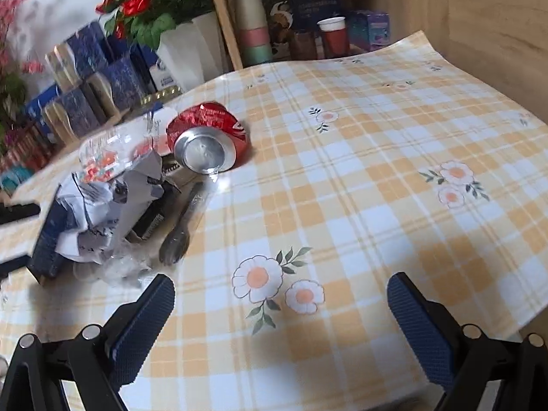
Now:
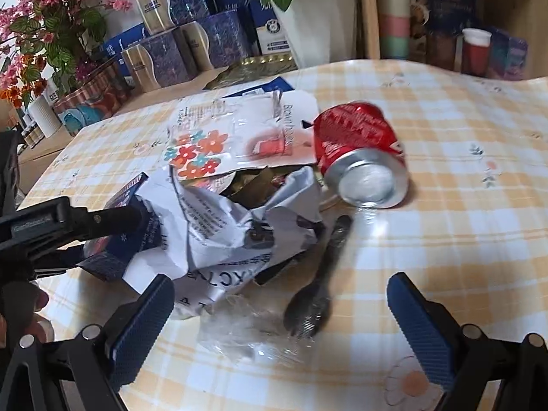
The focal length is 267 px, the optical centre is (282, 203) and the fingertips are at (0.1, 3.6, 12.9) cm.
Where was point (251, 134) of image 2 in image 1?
[132, 146]
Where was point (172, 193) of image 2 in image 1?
[74, 185]
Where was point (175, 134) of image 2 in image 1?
[84, 162]
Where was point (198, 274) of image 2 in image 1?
[97, 232]
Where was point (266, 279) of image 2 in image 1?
[143, 232]
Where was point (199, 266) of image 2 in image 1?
[94, 224]
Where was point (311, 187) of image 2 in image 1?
[150, 157]
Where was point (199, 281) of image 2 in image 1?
[99, 236]
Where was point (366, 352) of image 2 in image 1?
[215, 262]
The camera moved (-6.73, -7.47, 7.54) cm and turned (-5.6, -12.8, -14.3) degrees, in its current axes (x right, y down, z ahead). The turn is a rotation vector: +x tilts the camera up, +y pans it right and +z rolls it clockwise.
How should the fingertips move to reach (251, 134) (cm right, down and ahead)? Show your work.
In image 1: (132, 146)
Lens distortion: too large to triangulate
Depth ~ 24.4 cm
Right of the camera ~ -2.8 cm
Down from the camera ~ -6.5 cm
From the fingertips = (right, down, depth) - fingertips = (-2.8, -6.5, 24.4) - (0.1, 3.6, 12.9) = (-2.9, -10.1, 11.5) cm
Would closing now pinch that exact spot? no
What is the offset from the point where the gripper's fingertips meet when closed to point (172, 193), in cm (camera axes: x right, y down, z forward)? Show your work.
In image 1: (74, 185)
Lens distortion: too large to triangulate
Depth ~ 15.1 cm
Right of the camera ~ -6.6 cm
Down from the camera ~ -0.6 cm
From the fingertips = (right, down, depth) - fingertips = (-6.6, -0.6, 15.1) - (0.1, 3.6, 12.9) = (-6.7, -4.2, 2.2) cm
Would closing now pinch that exact spot? no
